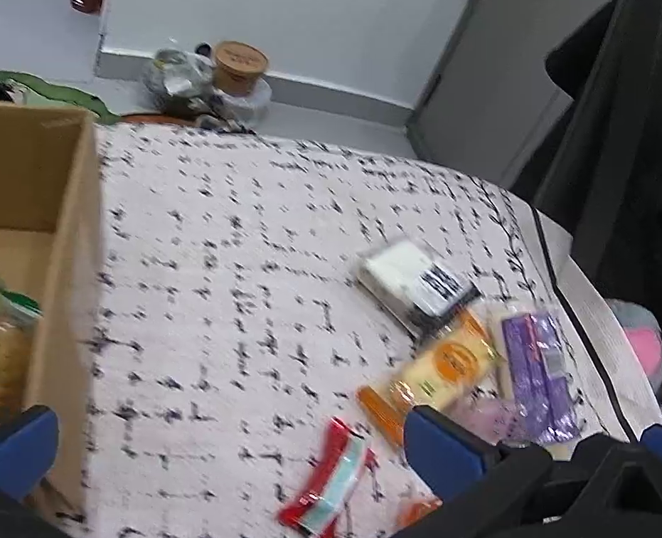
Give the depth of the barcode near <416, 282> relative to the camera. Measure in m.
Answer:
roughly 0.345 m
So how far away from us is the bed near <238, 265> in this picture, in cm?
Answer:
roughly 34.6 cm
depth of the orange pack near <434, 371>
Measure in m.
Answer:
roughly 0.313 m
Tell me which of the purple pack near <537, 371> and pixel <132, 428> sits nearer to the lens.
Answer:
pixel <132, 428>
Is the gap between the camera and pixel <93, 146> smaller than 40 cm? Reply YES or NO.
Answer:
YES
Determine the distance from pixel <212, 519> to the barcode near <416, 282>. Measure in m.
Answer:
roughly 0.193 m
